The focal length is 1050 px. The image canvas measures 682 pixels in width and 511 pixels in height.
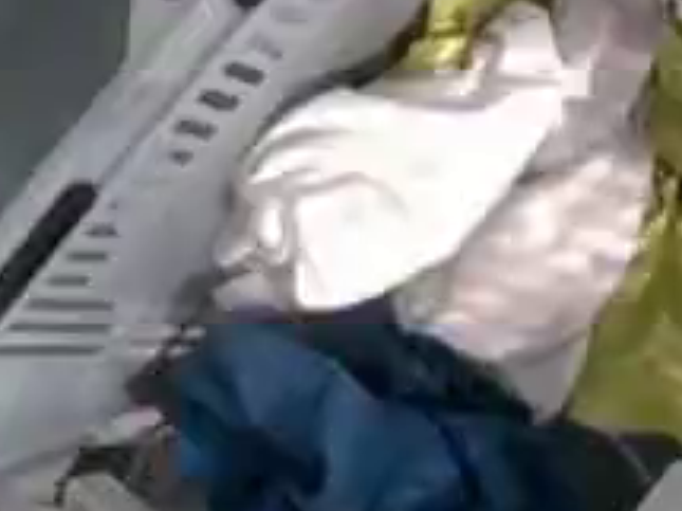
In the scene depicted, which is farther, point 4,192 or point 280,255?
point 4,192

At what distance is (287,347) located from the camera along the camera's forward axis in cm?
48.9

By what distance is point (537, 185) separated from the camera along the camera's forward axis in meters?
0.442

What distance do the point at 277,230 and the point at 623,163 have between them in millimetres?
149

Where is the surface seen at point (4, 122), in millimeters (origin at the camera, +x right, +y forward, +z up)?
(-216, 669, 86)

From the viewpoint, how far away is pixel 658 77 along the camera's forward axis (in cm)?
45.5

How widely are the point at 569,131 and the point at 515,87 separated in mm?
38

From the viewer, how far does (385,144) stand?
0.423 meters

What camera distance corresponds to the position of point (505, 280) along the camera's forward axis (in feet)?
1.487

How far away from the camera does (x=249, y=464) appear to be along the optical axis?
0.527 m

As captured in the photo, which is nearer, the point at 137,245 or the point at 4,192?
the point at 137,245

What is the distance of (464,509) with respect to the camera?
46.4cm

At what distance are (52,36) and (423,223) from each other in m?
0.337

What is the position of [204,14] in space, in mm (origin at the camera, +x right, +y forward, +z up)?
(-50, 382, 89)

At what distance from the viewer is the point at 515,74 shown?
1.400ft

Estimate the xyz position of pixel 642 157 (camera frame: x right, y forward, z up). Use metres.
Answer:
(0.130, 0.451, 0.043)

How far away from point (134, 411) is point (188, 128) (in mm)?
195

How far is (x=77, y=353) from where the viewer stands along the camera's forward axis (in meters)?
0.517

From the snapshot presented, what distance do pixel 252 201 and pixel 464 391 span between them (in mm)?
133

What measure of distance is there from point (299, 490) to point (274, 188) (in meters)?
0.158
